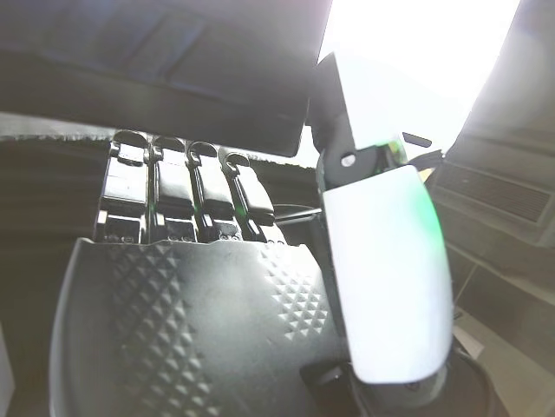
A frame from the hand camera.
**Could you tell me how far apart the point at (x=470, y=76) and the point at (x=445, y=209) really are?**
around 4.2 feet

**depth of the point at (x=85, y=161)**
around 1.8 feet

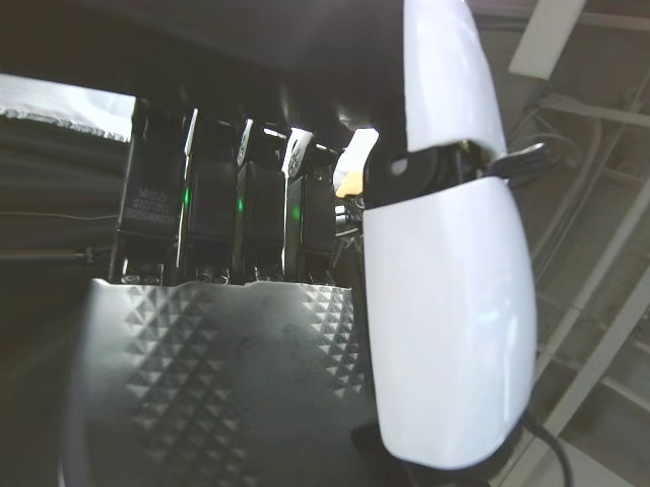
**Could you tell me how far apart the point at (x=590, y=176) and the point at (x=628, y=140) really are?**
around 0.8 feet

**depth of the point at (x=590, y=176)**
around 6.2 feet

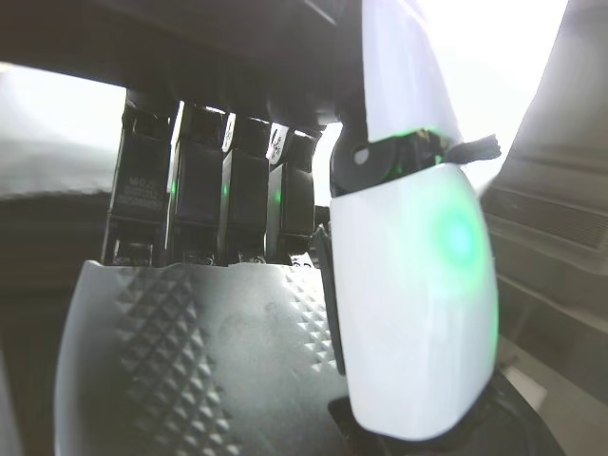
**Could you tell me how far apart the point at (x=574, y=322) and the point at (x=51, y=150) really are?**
around 6.5 feet

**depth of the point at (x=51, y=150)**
around 1.1 feet

